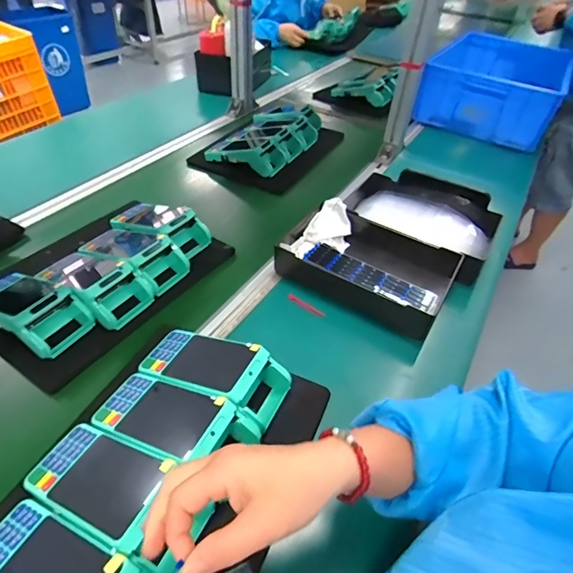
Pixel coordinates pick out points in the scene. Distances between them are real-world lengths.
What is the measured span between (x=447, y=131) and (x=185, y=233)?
0.787m

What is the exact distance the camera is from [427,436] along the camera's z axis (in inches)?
11.74

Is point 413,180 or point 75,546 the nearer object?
point 75,546

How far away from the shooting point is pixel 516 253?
183.9 cm

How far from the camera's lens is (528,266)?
1.811 metres

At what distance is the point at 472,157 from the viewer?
102.8 centimetres

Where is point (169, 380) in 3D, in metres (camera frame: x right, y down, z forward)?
(-0.131, 0.105, 0.452)

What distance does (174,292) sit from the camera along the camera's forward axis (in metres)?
0.630

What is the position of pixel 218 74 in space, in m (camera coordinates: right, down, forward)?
(-0.190, -0.590, 1.125)

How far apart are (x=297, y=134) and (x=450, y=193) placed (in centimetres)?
37.4

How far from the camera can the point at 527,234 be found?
1.779 m

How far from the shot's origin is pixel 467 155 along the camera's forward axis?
1.031 m

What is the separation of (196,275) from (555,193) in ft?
5.227

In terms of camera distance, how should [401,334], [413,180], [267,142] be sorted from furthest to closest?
[267,142] → [413,180] → [401,334]

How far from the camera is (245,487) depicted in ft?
0.824

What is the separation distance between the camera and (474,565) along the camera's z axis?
0.804 ft

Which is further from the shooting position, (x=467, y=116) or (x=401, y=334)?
(x=467, y=116)

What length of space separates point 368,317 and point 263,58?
1087 mm

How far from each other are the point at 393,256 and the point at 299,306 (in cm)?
20.1

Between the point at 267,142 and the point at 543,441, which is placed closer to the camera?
the point at 543,441

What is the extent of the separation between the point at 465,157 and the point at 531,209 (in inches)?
32.88

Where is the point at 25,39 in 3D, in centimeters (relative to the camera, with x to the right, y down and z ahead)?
(-87.2, -82.6, 135.3)

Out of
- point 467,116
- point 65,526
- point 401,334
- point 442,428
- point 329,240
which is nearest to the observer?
point 442,428
